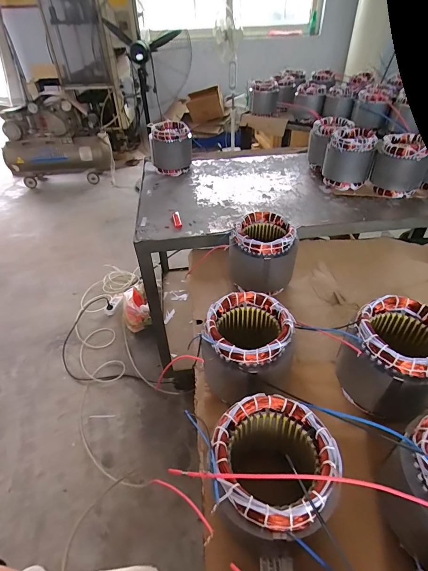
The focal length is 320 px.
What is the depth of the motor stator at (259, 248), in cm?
76.1
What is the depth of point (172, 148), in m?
1.184
